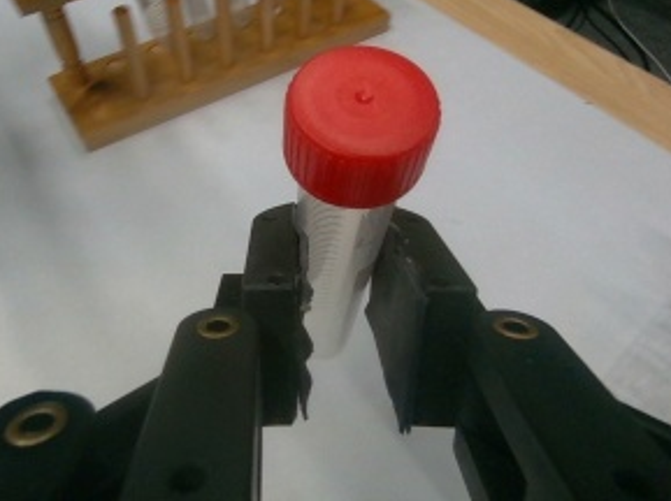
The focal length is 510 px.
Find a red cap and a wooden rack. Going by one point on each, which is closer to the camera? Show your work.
Red cap: at (361, 100), depth ≈ 5.6 cm
Wooden rack: at (128, 89), depth ≈ 32.2 cm
Comparison: 5.6 < 32.2
Closer to the camera: red cap
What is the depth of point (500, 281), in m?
0.255
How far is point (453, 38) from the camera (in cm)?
38.2
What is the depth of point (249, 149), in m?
0.311
